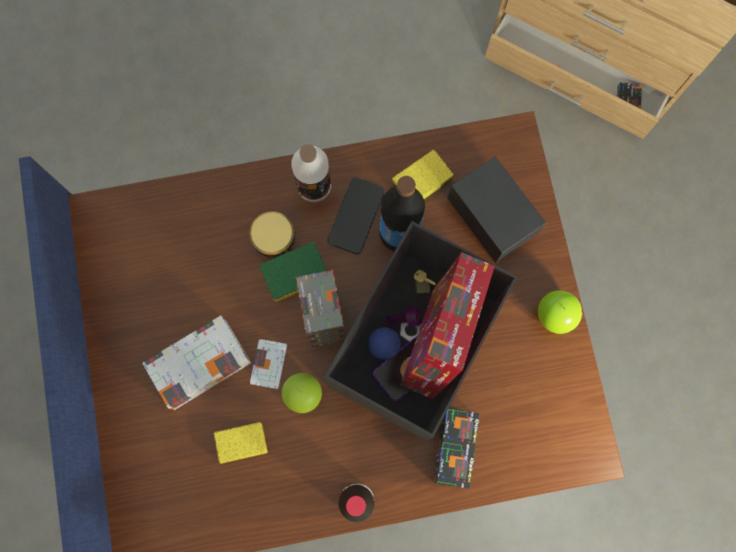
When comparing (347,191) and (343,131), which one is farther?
(343,131)

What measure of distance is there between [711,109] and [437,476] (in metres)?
1.765

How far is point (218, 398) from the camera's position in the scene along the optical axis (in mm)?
1599

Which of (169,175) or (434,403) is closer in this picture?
(434,403)

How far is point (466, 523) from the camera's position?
95.69 inches

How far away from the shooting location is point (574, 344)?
1.623m

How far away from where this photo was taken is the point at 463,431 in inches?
59.82

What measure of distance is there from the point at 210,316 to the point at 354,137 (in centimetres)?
118.8

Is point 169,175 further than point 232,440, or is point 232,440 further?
point 169,175

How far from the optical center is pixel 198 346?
1.560 metres

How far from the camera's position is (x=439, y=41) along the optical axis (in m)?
2.743

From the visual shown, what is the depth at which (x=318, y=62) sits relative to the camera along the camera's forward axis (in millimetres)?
2727

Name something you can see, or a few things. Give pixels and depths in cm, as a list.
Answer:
- bottle (311, 173): 154.0 cm

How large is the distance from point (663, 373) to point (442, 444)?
1248mm

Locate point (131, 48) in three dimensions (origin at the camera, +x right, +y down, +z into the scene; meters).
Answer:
(-0.757, -0.727, 2.735)

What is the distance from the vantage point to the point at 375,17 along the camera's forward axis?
2760mm

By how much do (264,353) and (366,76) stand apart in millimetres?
1361

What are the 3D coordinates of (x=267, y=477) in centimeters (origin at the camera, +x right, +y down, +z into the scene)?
(-18.5, 36.8, 157.0)
